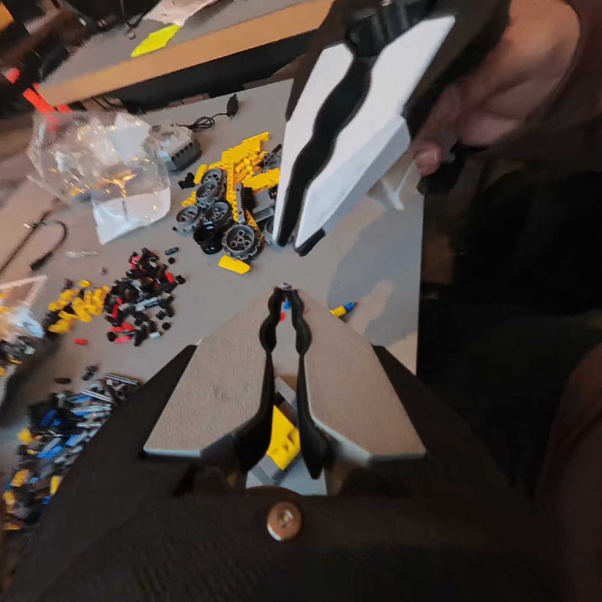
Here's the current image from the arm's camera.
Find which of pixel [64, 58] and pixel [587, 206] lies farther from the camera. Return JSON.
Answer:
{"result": "pixel [64, 58]"}
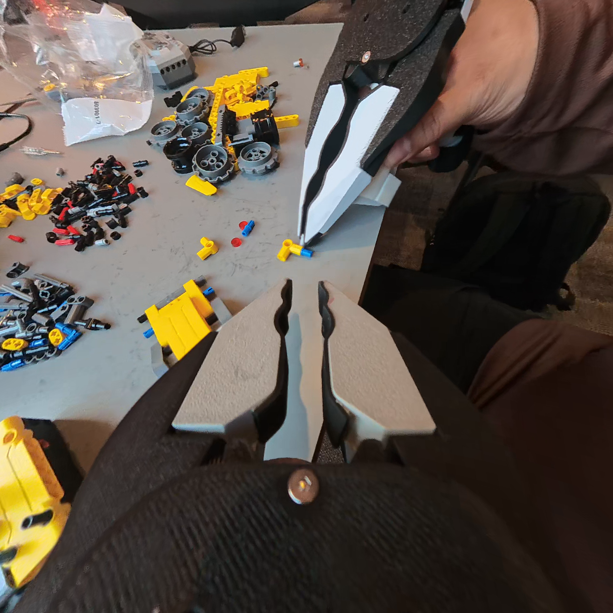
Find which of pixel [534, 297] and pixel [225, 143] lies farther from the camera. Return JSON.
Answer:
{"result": "pixel [534, 297]"}
